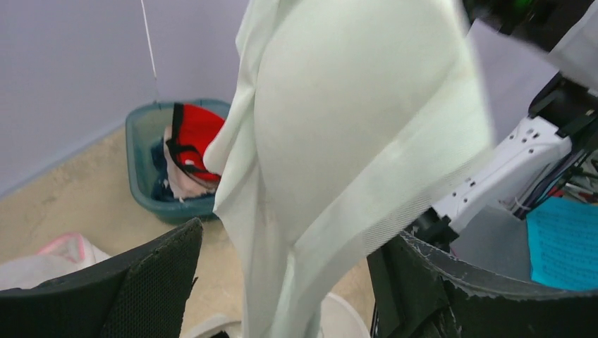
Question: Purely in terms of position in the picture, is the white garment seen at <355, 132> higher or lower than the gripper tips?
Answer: Higher

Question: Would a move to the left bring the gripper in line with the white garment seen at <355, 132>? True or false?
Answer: False

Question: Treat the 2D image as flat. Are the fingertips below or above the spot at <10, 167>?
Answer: Below

